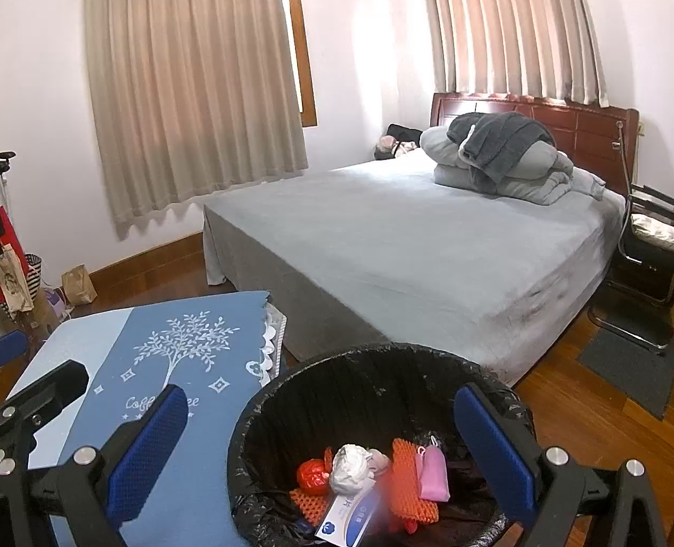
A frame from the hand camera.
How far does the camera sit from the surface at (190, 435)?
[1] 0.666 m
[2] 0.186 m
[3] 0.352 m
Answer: [3]
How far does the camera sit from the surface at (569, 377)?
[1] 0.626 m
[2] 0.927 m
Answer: [2]
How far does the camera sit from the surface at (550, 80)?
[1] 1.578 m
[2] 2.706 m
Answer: [1]
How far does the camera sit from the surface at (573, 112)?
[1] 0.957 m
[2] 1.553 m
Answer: [2]
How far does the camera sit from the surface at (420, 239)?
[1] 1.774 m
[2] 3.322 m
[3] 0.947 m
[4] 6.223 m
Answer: [3]
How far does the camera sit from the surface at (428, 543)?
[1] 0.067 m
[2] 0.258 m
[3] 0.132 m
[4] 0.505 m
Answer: [2]
